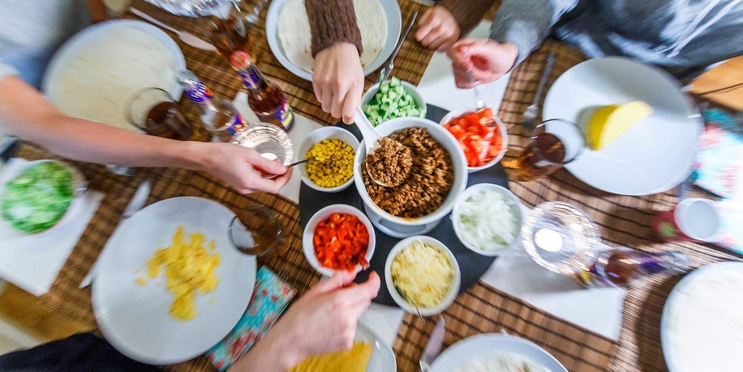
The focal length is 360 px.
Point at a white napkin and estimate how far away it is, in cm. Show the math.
Position in the image: (447, 87)
Opposite edges: (418, 89), (509, 72)
Span in the image = √((509 − 418)² + (89 − 72)²) = 93 px
True span ≈ 16.8 cm
Depth = focal length × true span ÷ span in the image = 360 × 16.8 ÷ 93 = 65.0 cm
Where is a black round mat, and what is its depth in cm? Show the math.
Position in the image: (387, 242)
Opposite edges: (299, 202), (494, 258)
Span in the image = √((494 − 299)² + (258 − 202)²) = 203 px
True span ≈ 32.5 cm
Depth = focal length × true span ÷ span in the image = 360 × 32.5 ÷ 203 = 57.6 cm
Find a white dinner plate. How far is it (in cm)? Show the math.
Position in the image: (153, 300)
Opposite edges: (126, 354), (217, 204)
Span in the image = √((217 − 126)² + (354 − 204)²) = 175 px
True span ≈ 26.7 cm
Depth = focal length × true span ÷ span in the image = 360 × 26.7 ÷ 175 = 54.9 cm
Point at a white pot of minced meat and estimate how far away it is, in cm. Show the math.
Position in the image: (420, 177)
Opposite edges: (380, 217), (449, 132)
Span in the image = √((449 − 380)² + (217 − 132)²) = 109 px
True span ≈ 16.0 cm
Depth = focal length × true span ÷ span in the image = 360 × 16.0 ÷ 109 = 52.8 cm
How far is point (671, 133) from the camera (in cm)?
58.9
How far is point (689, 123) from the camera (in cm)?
58.5
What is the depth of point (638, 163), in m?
0.58
